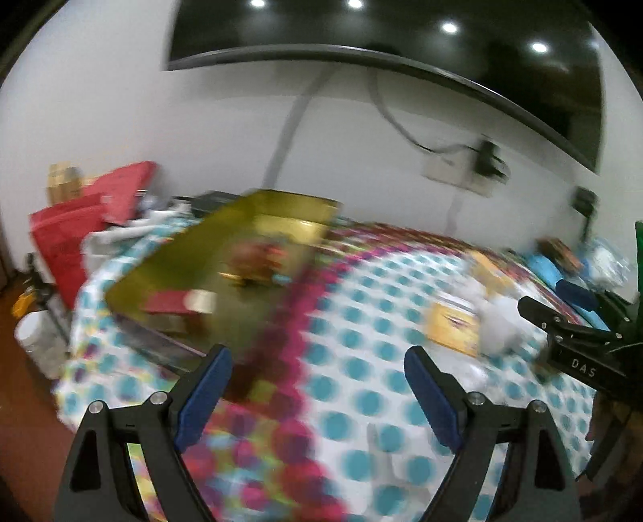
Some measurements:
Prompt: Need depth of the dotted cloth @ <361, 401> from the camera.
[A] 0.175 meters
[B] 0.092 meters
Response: A

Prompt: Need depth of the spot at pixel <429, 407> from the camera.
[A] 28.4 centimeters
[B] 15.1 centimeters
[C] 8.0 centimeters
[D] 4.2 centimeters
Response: C

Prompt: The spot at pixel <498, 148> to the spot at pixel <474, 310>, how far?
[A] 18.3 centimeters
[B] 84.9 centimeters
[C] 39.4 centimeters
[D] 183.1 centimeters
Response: C

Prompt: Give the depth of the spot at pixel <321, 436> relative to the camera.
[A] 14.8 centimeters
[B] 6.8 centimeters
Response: A

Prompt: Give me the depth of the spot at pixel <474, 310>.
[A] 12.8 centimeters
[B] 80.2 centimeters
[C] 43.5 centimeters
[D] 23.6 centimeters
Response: D

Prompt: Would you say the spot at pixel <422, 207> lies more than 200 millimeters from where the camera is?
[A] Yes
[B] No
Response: A

